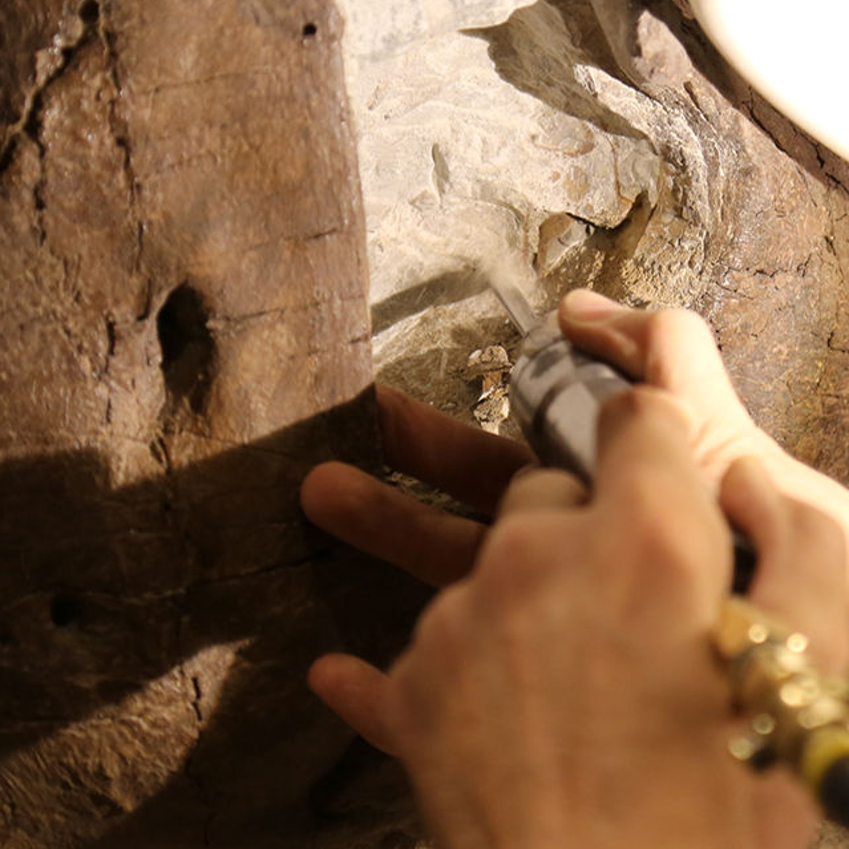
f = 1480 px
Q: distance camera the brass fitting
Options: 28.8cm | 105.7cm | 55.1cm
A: 28.8cm
